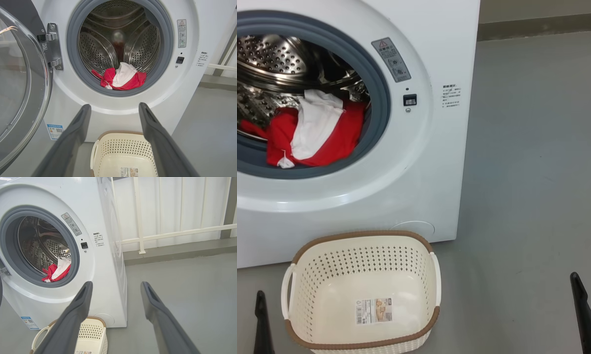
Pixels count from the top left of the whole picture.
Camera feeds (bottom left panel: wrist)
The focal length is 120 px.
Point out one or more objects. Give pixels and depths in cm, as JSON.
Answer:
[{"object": "white railing", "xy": [189, 229], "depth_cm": 116.6}]

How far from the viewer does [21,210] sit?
0.380 metres

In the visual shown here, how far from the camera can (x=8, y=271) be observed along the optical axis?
0.498 m

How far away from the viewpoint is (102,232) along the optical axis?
0.387m

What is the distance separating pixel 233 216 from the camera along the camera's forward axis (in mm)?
1039

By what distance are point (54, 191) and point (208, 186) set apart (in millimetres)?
1216

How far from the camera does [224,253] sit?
1092 mm

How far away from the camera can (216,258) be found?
105.4cm

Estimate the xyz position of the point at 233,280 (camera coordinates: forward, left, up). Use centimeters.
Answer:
(76.7, -72.6, -9.9)

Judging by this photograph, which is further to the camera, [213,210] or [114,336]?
[213,210]

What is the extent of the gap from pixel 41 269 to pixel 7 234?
0.227 metres

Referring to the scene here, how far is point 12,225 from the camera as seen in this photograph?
432 mm

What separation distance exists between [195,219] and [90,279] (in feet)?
3.756

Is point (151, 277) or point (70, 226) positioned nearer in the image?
point (70, 226)

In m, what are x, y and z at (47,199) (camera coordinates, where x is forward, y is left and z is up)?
(0.361, 0.223, 0.209)

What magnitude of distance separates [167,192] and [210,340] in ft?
3.573

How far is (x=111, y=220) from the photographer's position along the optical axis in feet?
1.608

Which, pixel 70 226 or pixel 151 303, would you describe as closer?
pixel 151 303
